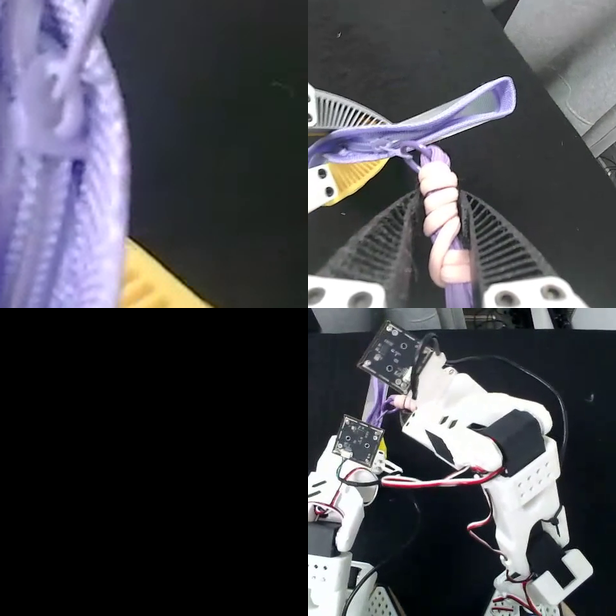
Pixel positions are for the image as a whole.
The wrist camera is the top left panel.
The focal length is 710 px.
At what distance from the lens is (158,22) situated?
340 millimetres

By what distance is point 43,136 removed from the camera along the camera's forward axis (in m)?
0.090

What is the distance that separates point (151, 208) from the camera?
0.906 ft

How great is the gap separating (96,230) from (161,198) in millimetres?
188

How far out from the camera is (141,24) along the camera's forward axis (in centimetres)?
34.1

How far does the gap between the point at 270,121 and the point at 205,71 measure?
0.042 m

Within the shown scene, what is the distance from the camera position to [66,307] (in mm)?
90

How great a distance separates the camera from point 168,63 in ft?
1.056

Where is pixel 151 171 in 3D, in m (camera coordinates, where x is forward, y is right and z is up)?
(0.286, -0.001, -0.007)

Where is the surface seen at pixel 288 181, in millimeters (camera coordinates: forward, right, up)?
(268, 49, -10)

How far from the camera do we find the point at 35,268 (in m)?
0.092

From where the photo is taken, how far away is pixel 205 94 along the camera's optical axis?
12.06 inches

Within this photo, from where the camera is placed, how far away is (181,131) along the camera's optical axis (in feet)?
0.972

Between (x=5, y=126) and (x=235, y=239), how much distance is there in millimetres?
178

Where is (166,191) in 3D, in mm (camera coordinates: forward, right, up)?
(279, 4, -14)

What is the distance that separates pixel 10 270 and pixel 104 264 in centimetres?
1.4

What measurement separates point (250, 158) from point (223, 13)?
87 millimetres
